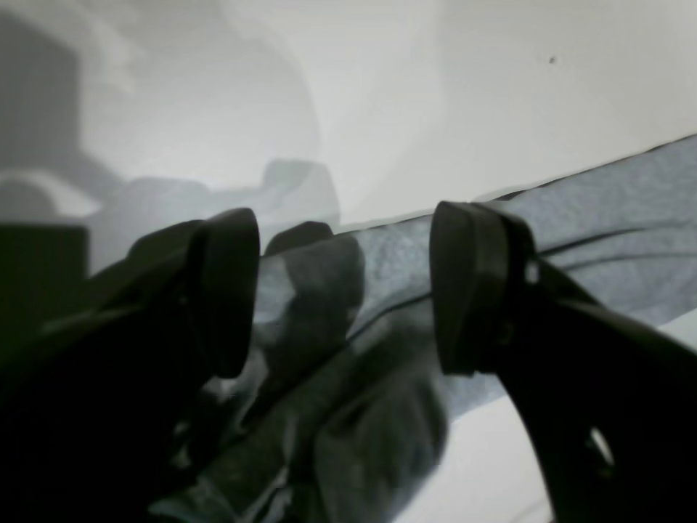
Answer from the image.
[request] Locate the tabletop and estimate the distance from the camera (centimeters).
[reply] [462, 88], 21 centimeters
